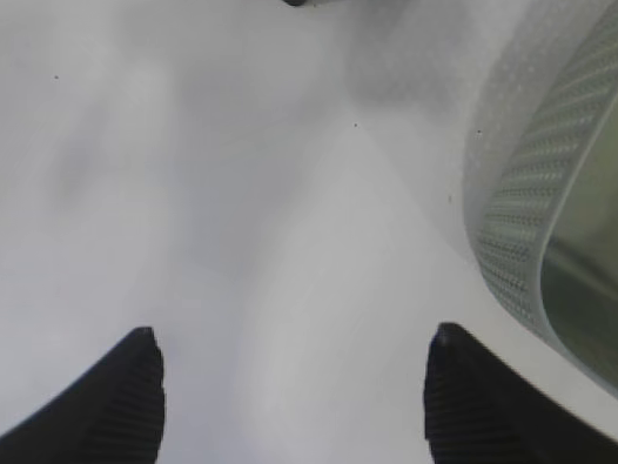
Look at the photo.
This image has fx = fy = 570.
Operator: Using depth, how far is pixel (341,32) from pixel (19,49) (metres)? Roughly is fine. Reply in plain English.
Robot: Around 0.15 m, point to point.
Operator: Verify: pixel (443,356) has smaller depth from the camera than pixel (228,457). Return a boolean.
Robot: true
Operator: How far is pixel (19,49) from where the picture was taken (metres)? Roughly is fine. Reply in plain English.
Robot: Approximately 0.26 m.
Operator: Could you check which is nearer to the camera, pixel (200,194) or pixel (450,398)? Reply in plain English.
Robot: Going with pixel (450,398).
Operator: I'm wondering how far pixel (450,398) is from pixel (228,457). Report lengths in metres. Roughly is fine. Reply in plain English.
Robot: Somewhere around 0.21 m.
